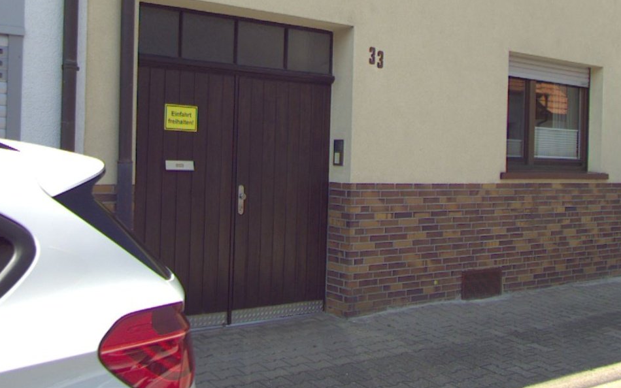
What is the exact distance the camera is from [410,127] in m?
6.50

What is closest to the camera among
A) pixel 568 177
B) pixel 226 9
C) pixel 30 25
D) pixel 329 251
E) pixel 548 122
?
pixel 30 25

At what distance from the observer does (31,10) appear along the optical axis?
3994 mm

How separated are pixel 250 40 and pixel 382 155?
2.15m

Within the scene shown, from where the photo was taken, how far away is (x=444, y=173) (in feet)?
22.5

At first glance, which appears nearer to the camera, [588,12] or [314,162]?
[314,162]

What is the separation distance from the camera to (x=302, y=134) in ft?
20.0

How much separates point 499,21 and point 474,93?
85 cm

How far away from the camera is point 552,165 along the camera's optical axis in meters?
8.37

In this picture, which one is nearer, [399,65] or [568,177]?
[399,65]

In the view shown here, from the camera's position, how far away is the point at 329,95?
6.11 m

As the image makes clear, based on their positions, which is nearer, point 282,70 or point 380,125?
point 380,125

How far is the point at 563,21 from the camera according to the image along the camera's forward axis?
8.05 m

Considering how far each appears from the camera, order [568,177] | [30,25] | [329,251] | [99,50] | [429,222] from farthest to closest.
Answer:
1. [568,177]
2. [429,222]
3. [329,251]
4. [99,50]
5. [30,25]

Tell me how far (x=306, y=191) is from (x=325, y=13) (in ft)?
5.21

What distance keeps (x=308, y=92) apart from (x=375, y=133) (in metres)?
0.75

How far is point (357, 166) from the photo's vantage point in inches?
240

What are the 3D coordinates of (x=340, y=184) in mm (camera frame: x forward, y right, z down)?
(6013, 256, -90)

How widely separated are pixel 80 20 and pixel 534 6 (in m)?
5.39

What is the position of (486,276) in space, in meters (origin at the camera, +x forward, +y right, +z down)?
(7.43, 1.85, 0.84)

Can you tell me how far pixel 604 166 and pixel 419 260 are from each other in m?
3.55

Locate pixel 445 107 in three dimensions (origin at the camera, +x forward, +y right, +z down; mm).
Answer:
(6821, 1345, -855)

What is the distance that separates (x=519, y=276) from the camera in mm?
7834
